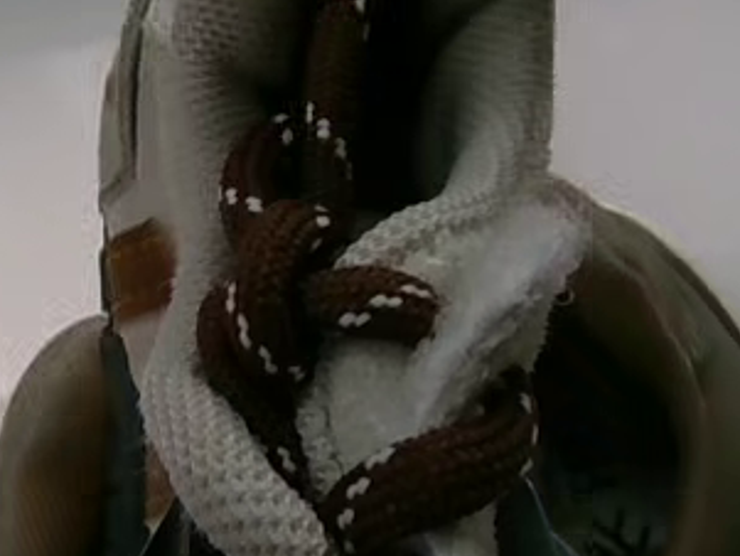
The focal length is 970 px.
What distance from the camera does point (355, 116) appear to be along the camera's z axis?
0.245 ft

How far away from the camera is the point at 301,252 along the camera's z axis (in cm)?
6.7

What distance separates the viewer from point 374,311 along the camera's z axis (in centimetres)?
6.5

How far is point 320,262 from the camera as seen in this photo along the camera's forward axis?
0.222ft

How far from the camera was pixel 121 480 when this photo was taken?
11.5cm

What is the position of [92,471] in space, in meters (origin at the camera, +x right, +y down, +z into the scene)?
(-0.034, 0.024, 0.115)

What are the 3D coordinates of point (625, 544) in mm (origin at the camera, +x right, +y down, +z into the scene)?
(38, 40, 147)

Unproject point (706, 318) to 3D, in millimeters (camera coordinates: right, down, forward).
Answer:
(56, 7, 169)

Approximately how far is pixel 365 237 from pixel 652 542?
0.325 ft

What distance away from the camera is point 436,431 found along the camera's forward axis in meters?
0.063

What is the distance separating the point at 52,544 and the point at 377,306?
0.067 metres

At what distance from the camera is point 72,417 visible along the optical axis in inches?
4.57

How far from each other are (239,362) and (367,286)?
1.0cm

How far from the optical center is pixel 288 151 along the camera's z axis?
0.241ft

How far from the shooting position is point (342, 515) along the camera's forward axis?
0.062 m
